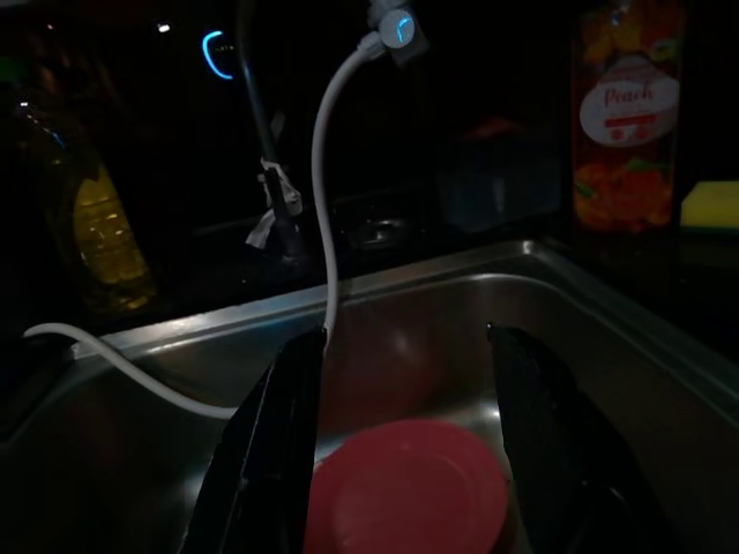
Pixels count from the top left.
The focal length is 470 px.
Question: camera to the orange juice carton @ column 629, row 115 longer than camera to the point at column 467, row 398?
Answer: no

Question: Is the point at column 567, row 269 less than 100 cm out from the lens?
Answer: yes

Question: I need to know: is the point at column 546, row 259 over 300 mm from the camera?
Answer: yes

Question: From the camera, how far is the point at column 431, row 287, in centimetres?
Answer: about 50 cm

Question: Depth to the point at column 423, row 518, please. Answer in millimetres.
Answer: about 446 mm

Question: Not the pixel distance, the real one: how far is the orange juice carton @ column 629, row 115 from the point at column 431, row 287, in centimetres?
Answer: about 24 cm

